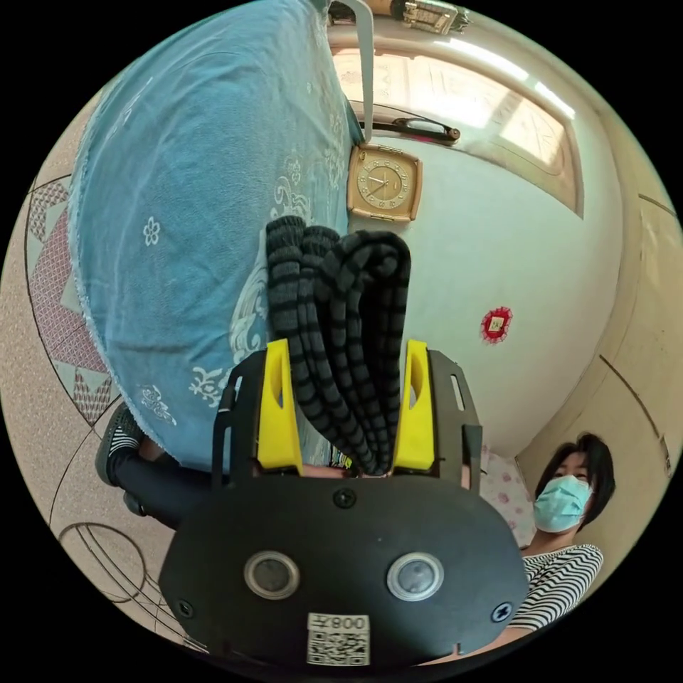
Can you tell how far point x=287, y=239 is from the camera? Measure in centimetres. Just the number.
21.8
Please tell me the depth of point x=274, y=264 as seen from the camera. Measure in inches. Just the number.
8.7
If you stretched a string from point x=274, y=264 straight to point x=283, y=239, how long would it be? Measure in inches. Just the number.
1.3
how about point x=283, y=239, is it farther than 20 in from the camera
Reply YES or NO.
NO
